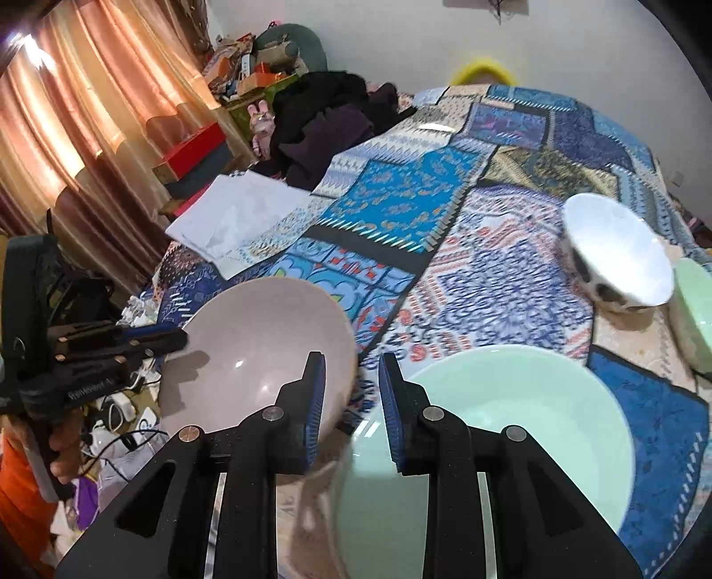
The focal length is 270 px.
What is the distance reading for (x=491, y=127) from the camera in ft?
1.547

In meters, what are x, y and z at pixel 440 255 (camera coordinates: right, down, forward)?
(0.092, -0.040, 0.261)

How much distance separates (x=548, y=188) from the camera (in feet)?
0.922

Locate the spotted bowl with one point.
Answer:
(619, 263)

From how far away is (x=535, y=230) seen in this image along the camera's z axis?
0.237 m

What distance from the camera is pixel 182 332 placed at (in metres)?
0.187

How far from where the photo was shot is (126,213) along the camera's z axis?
112.7cm

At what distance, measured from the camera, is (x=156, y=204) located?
123.1 centimetres

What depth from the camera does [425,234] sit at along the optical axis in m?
0.286

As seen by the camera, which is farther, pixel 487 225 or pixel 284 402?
pixel 487 225

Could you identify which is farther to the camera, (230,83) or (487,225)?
(230,83)

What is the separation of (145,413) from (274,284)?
0.562 m

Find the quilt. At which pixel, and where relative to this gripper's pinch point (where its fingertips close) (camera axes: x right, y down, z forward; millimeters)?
(401, 196), offset (68, -166, 209)

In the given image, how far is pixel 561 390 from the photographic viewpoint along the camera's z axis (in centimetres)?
12.8

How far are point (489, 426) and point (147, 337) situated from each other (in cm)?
24.4

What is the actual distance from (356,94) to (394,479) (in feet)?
2.636

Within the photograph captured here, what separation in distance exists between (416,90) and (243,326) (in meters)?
1.579

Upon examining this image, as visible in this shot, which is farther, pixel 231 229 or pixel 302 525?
pixel 231 229

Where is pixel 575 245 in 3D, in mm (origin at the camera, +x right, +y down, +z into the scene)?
(187, -41, 165)
